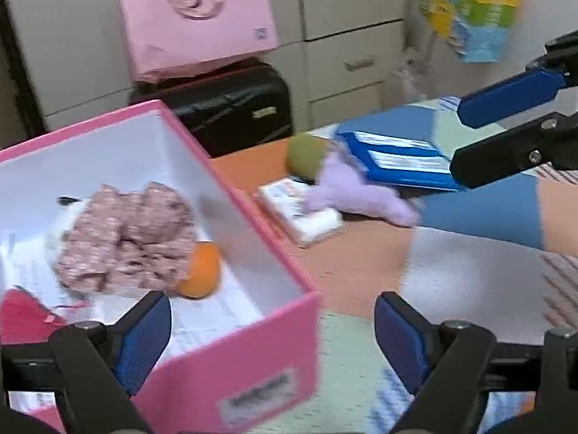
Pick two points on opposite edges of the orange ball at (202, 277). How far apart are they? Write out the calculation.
Real size: about 4.7 cm
Opposite edges: (192, 299), (217, 246)
Apparent size = sqrt((217 - 192)^2 + (299 - 246)^2) = 59 px
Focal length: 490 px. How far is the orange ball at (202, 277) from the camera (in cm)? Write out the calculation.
Distance = focal length * real size / apparent size = 490 * 4.7 / 59 = 39.0 cm
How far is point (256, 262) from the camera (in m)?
0.328
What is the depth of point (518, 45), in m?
0.965
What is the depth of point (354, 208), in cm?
43.8
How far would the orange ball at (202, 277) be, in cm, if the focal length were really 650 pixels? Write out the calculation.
Distance = focal length * real size / apparent size = 650 * 4.7 / 59 = 51.8 cm
